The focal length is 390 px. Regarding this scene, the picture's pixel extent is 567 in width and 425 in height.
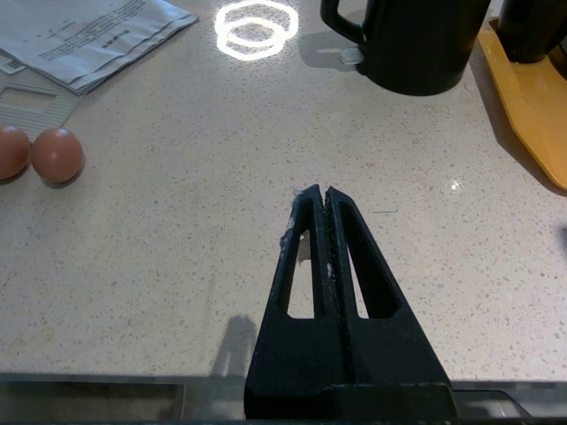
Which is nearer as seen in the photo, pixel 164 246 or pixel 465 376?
pixel 465 376

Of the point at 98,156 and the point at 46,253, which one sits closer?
the point at 46,253

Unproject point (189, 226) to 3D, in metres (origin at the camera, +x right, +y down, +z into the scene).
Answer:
(-0.089, 0.012, 0.359)

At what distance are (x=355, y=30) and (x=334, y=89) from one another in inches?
2.68

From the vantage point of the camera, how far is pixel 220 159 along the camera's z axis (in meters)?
0.404

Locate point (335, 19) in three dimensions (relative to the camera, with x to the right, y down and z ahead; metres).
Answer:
(0.057, -0.213, 0.420)

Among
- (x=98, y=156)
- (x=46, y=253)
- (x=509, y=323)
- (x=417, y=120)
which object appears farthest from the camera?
(x=417, y=120)

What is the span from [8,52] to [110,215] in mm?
301

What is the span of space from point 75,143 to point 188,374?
25.4 cm

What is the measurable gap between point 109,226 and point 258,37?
331 mm

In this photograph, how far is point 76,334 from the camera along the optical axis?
305mm

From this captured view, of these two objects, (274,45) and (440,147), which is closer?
(440,147)

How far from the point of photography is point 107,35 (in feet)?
1.700

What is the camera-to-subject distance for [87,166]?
1.308ft

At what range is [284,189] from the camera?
1.254 ft

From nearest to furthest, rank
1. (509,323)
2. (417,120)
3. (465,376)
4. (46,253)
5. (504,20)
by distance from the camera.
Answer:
(465,376), (509,323), (46,253), (417,120), (504,20)

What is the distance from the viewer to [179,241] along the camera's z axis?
0.351 meters

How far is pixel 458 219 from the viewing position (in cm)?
36.3

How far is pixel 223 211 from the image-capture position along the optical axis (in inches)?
14.50

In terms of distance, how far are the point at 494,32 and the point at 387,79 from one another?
158mm

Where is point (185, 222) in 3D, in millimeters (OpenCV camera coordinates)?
(-93, 9, 362)

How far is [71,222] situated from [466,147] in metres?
0.411

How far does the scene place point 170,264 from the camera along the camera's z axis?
0.338 meters
